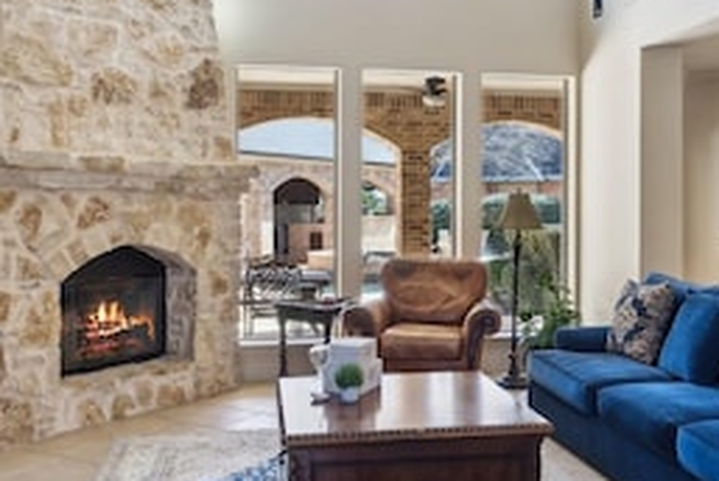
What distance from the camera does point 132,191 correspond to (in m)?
5.17

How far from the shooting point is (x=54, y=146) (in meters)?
4.68

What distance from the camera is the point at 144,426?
16.5ft

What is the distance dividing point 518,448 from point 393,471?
1.66 ft

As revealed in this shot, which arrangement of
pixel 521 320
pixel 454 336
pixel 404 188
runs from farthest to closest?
pixel 404 188 → pixel 521 320 → pixel 454 336

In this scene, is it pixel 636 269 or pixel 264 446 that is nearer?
pixel 264 446

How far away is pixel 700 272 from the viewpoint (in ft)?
24.7

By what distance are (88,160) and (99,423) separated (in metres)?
1.60

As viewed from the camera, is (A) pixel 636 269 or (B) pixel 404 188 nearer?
(A) pixel 636 269

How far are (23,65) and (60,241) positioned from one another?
1022mm

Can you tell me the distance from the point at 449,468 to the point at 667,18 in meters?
3.69

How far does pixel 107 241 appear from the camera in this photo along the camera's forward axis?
504 centimetres

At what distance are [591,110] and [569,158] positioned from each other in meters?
0.48

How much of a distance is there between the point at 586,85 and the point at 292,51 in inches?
97.9

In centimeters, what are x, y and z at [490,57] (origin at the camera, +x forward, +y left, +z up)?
(673, -111, 155)

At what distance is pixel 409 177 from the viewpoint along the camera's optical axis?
7.77 m

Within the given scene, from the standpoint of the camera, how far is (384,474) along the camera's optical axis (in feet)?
10.4

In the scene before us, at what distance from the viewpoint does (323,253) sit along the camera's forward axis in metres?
7.33

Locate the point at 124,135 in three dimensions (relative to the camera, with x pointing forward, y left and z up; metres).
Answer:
(5.08, 1.47, 0.67)

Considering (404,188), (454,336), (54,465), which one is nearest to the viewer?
(54,465)

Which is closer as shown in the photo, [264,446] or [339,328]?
[264,446]

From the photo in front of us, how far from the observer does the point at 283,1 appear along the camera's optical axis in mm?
6338

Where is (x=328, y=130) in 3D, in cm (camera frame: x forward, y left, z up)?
(706, 26, 98)
